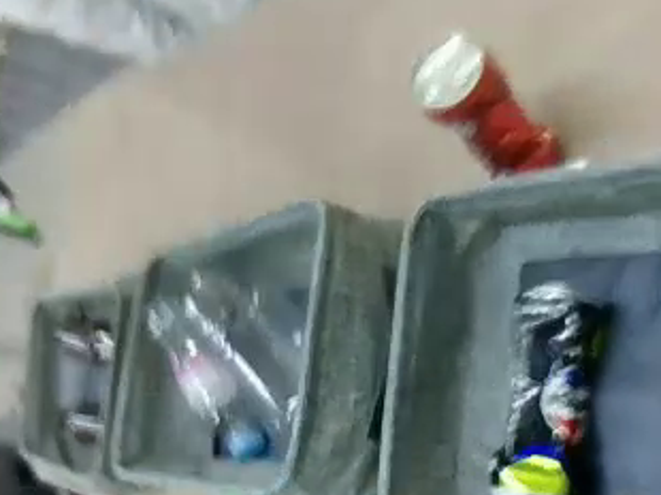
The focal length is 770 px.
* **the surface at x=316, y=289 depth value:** 511 mm
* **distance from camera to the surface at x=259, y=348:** 703 mm
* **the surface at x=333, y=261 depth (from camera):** 522 mm
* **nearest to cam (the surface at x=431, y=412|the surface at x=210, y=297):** the surface at x=431, y=412
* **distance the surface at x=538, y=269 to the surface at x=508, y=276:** 21 mm
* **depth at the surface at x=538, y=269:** 495 mm
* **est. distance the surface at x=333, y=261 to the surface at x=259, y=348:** 210 mm
